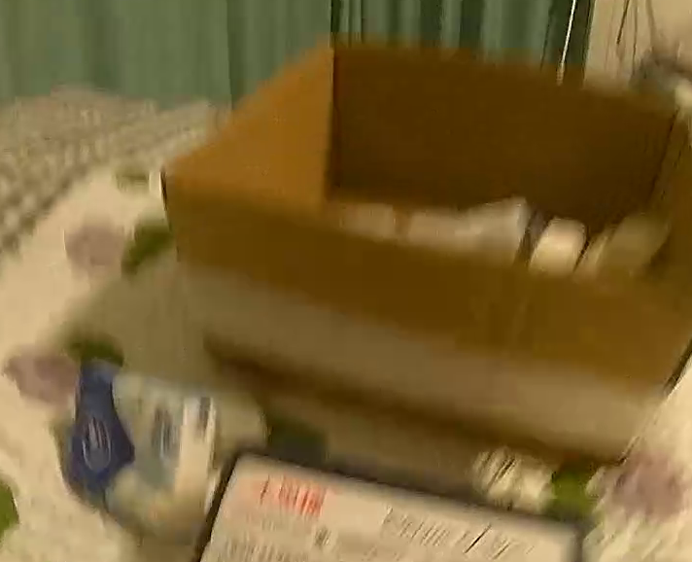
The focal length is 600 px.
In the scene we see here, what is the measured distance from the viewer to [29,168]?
15.48 inches

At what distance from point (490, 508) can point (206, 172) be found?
18.1 cm

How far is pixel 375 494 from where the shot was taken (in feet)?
0.521

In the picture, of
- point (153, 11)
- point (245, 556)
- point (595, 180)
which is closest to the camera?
point (245, 556)

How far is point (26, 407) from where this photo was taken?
0.258 metres

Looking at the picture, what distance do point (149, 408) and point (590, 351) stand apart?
16.2 cm

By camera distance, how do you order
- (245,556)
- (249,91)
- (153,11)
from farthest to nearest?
(249,91), (153,11), (245,556)

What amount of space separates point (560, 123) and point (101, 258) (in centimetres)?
28.7

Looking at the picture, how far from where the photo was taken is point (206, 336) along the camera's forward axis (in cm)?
28.1

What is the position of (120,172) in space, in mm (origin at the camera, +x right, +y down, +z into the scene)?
(-160, -83, 408)

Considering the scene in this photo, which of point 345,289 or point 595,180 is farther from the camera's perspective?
point 595,180

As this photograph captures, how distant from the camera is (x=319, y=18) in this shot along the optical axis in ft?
6.476

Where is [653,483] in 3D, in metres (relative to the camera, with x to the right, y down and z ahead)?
(0.139, 0.085, 0.231)

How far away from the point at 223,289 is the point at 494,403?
122mm

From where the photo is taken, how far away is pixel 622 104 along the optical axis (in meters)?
0.311

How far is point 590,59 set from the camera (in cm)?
188.8

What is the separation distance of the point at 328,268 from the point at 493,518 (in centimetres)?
10.8

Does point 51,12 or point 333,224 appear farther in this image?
point 51,12

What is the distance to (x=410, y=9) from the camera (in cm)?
203.7

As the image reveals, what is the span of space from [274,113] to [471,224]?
0.124 metres

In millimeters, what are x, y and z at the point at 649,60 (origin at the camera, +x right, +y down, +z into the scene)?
(1026, -812, 1796)

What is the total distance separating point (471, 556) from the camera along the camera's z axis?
0.144m

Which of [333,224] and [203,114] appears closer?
[333,224]
